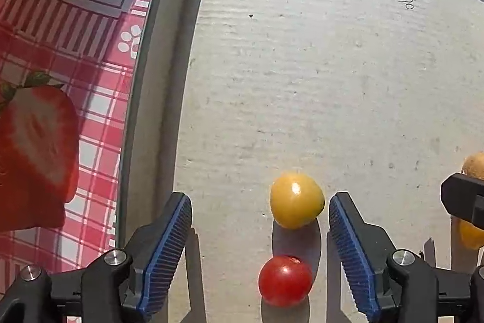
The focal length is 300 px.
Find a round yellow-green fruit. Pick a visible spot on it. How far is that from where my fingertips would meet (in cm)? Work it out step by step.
Where the fingertips would meet: at (259, 199), depth ~ 13.1 cm
Round yellow-green fruit: at (296, 195), depth ~ 11.2 cm
Forward = object depth - fingertip depth = 11.2 - 13.1 = -1.9 cm
Right of the fingertips ~ 1.4 cm
Down from the fingertips ~ -0.6 cm
Distance = sqrt(forward**2 + right**2 + down**2) = sqrt((-1.9)**2 + 1.4**2 + (-0.6)**2) = 2.4 cm
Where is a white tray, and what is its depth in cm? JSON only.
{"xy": [291, 46], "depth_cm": 13.9}
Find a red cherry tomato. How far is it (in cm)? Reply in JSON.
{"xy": [285, 278], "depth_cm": 10.6}
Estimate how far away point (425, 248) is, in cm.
12.5
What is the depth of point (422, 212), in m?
0.128
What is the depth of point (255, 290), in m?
0.122
